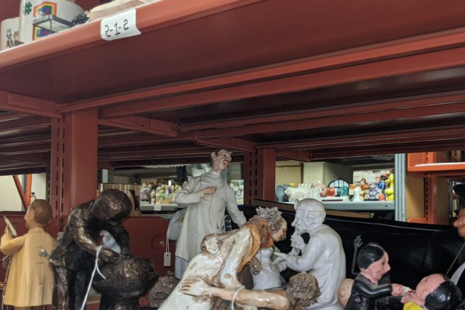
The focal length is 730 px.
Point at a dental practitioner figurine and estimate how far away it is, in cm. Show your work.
Pixel: (205, 208)
Edge pixels: (179, 278), (228, 151)
Apparent size = √((228 − 179)² + (278 − 151)²) = 136 px
True size ≈ 23.6 cm
Depth = focal length × true size ÷ apparent size = 730 × 23.6 ÷ 136 = 126.7 cm
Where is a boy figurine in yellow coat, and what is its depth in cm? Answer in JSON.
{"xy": [30, 265], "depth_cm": 113.4}
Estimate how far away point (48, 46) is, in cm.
90.4
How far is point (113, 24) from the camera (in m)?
0.828
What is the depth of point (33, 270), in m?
1.138
